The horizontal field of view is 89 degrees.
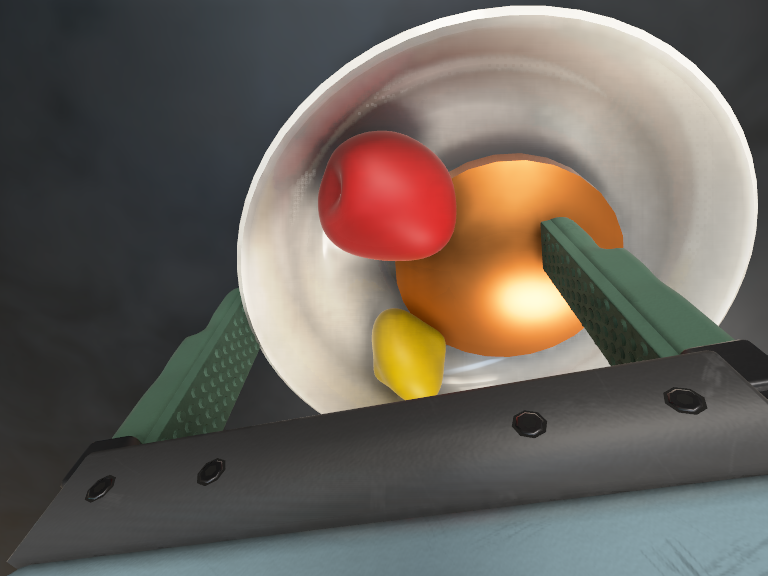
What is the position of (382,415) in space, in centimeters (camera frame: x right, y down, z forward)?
(0.0, 2.1, 6.5)

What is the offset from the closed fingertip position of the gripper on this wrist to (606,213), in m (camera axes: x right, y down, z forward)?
(0.077, -0.023, -0.009)

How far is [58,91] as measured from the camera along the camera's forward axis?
154 millimetres

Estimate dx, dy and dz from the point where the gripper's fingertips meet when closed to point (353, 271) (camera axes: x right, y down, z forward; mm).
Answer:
(-18, -3, 25)

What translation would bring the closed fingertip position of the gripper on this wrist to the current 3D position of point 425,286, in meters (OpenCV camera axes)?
(0.014, 0.004, 0.013)

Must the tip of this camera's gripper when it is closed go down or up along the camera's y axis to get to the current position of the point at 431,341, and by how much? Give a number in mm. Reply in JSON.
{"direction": "down", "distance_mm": 27}

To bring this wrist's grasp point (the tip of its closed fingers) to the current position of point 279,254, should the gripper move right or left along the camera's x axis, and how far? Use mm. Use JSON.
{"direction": "left", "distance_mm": 44}

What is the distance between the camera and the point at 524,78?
4.99 inches

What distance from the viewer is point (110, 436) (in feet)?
0.868

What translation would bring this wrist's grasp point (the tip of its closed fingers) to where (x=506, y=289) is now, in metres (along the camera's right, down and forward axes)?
(0.045, 0.005, 0.004)

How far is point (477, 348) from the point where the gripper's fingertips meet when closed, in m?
0.058

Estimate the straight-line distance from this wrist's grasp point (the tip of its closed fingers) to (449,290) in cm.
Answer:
2.5

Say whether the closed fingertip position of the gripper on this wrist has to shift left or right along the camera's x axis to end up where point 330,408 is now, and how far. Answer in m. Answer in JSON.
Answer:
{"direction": "left", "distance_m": 0.027}

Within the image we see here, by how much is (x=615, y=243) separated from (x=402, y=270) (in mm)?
82

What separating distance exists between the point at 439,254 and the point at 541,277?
0.132 ft

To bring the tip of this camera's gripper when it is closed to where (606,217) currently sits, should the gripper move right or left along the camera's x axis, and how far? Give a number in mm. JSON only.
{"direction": "right", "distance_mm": 78}

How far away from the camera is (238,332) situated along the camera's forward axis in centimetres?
13.9

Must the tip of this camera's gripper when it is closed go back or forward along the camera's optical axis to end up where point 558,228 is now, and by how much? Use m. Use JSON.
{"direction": "back", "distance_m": 0.021}

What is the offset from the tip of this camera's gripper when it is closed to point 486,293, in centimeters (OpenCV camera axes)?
(3.8, 0.7, 0.7)

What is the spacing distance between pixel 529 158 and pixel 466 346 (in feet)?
0.280
